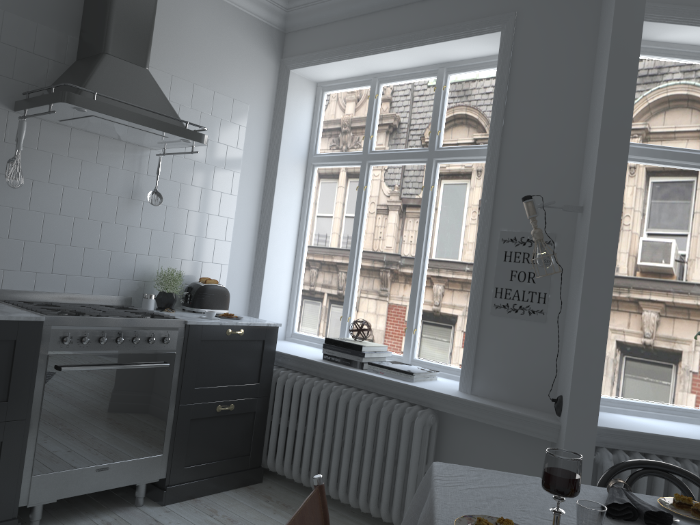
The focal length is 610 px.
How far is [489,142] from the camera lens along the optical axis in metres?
3.40

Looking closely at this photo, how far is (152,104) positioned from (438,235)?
75.2 inches

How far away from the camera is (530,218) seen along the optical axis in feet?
9.54

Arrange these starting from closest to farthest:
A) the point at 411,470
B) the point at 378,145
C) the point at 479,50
the point at 411,470
the point at 479,50
the point at 378,145

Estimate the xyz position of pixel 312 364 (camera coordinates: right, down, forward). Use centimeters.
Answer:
(-24, 65, 388)

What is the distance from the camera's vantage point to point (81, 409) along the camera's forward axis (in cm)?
298

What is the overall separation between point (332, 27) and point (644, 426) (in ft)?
10.5

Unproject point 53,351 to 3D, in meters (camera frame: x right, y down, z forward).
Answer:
(-1.40, 0.42, 2.85)

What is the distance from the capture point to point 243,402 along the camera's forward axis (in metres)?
3.76

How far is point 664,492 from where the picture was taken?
2873mm

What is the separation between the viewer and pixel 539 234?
289cm

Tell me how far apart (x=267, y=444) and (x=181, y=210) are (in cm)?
165

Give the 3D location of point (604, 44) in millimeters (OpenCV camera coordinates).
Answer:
(1203, -1029, 2865)

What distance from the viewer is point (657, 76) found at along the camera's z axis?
11.0ft

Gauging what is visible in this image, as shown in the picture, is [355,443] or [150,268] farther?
[150,268]

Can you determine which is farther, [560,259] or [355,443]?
[355,443]

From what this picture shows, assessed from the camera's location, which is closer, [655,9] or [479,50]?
[655,9]

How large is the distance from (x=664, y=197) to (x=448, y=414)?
168 centimetres

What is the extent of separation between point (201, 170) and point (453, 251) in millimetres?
1779

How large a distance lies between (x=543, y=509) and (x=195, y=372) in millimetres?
2325

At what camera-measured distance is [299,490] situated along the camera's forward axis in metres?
3.86

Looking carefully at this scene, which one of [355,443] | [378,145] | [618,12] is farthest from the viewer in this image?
[378,145]

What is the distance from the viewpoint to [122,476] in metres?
3.17
